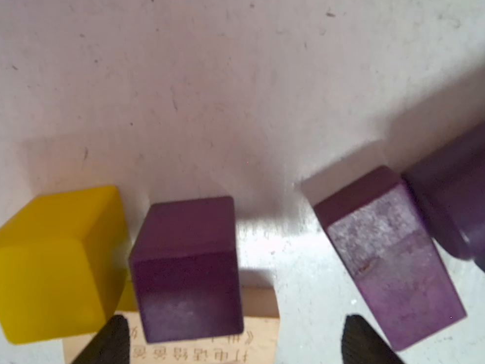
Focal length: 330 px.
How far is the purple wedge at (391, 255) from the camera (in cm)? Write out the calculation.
Real size ~ 5.9 cm
Edges: (351, 183), (434, 333)
Apparent size = sqrt((434 - 351)**2 + (333 - 183)**2) = 171 px
Depth = focal length * real size / apparent size = 330 * 5.9 / 171 = 11.4 cm
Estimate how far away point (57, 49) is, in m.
0.099
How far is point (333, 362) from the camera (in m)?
0.138
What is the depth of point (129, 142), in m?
0.108
